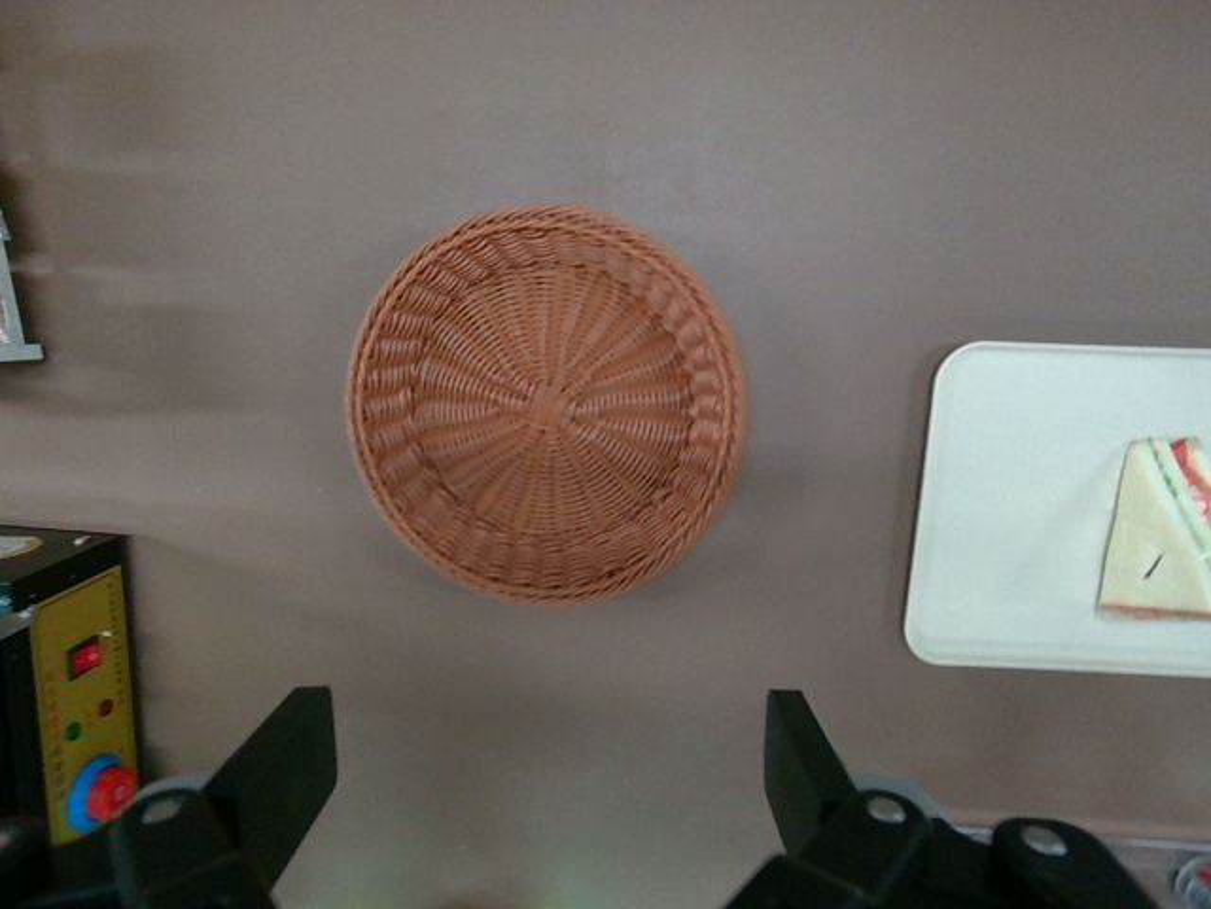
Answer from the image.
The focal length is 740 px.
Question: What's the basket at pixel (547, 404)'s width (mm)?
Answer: I'd say 292 millimetres.

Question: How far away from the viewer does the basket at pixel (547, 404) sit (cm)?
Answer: I'd estimate 57.4 centimetres.

